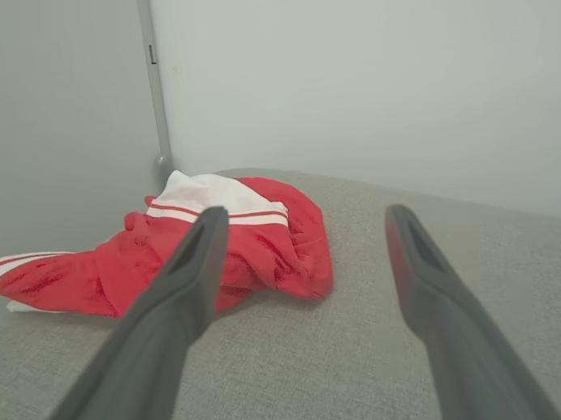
the surface at (239, 86) depth from viewpoint: 75 cm
viewer distance to the surface at (430, 210): 44 cm
range to the surface at (294, 413): 24 cm
the surface at (84, 224) rearward offset from the surface at (520, 300): 43 cm
the surface at (348, 417) z distance from camera: 23 cm
